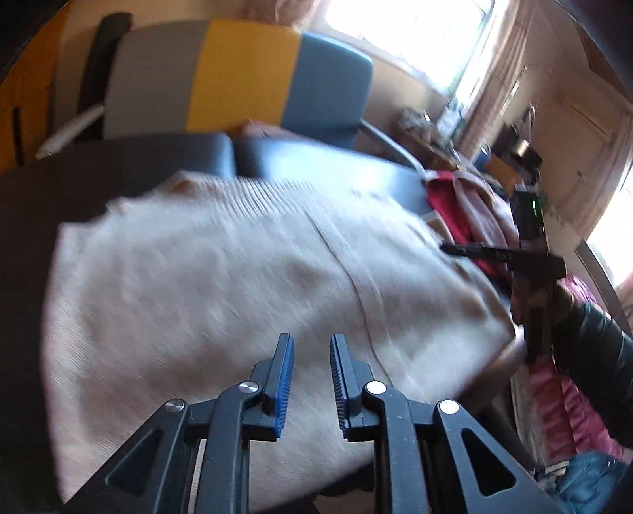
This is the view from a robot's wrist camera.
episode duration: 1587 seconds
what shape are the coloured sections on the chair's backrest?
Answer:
they're wide vertical stripes.
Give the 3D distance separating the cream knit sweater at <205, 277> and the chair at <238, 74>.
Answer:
The real-world distance between the cream knit sweater at <205, 277> and the chair at <238, 74> is approximately 96.2 centimeters.
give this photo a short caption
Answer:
knit garment in front of a gripper
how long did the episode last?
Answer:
it lasted 1587 seconds.
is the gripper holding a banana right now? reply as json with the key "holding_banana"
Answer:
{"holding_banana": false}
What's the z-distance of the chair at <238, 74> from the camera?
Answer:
Along the camera's viewing axis, the chair at <238, 74> is 68.7 centimeters out.
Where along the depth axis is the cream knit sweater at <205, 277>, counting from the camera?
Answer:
The distance between the lens and the cream knit sweater at <205, 277> is 17.9 centimeters.
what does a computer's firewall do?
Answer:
it filters network traffic to block unwanted connections.
